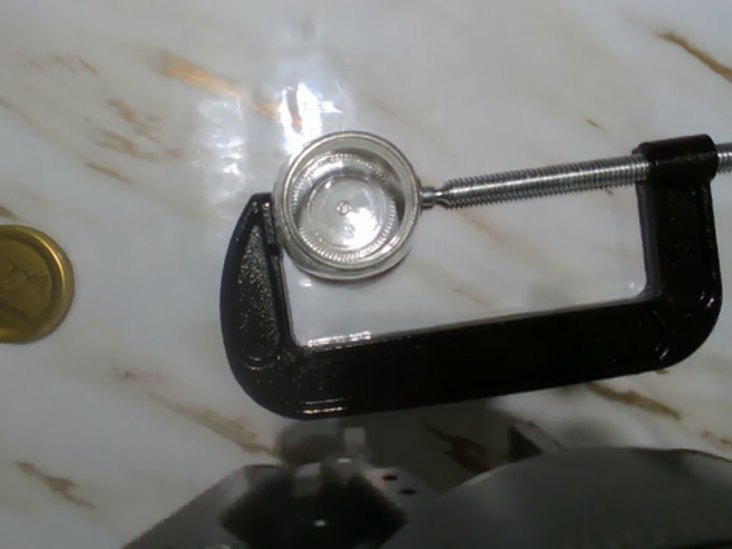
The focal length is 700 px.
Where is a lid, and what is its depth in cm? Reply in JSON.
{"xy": [10, 284], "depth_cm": 41.8}
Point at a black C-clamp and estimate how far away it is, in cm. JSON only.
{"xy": [465, 353], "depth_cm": 42.1}
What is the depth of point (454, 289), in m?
0.431
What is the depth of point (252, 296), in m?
0.417
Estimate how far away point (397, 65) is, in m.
0.421
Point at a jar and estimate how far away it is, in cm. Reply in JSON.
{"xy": [346, 204], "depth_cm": 42.5}
